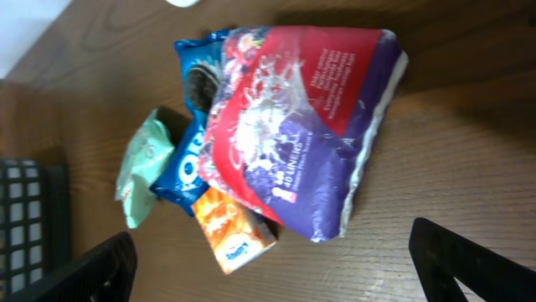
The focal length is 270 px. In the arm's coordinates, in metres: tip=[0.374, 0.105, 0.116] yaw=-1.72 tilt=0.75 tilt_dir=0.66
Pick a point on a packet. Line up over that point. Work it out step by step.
Packet: pixel (311, 76)
Going straight down, the gripper lands at: (343, 215)
Gap right in the picture: about -0.011 m
Gap up in the picture: about 0.081 m
Picture right, in the arm's axes = (cos(yaw), sin(yaw)) = (cos(-1.72), sin(-1.72)) = (-0.149, -0.989)
Picture up, in the arm's axes = (-sin(yaw), cos(yaw)) = (0.989, -0.149)
Move = gap right * picture right + gap up * picture up = -0.011 * (-0.149, -0.989) + 0.081 * (0.989, -0.149) = (0.082, -0.001) m
Target = tip + move = (0.374, 0.105) + (0.082, -0.001) = (0.456, 0.104) m
Length of the move = sqrt(0.082^2 + (-0.001)^2) = 0.082 m
Lined up before moving (within 0.02 m)? 0.082 >= 0.02, so no
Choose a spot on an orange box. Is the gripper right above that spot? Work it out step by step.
Orange box: pixel (239, 235)
Going straight down, the gripper lands at: (343, 215)
Gap right in the picture: about -0.092 m
Gap up in the picture: about -0.028 m
Picture right, in the arm's axes = (cos(yaw), sin(yaw)) = (cos(-1.72), sin(-1.72)) = (-0.149, -0.989)
Picture up, in the arm's axes = (-sin(yaw), cos(yaw)) = (0.989, -0.149)
Move = gap right * picture right + gap up * picture up = -0.092 * (-0.149, -0.989) + (-0.028) * (0.989, -0.149) = (-0.014, 0.095) m
Target = tip + move = (0.374, 0.105) + (-0.014, 0.095) = (0.360, 0.200) m
Length of the move = sqrt((-0.014)^2 + 0.095^2) = 0.096 m
Lined up (within 0.02 m)? 0.096 >= 0.02, so no
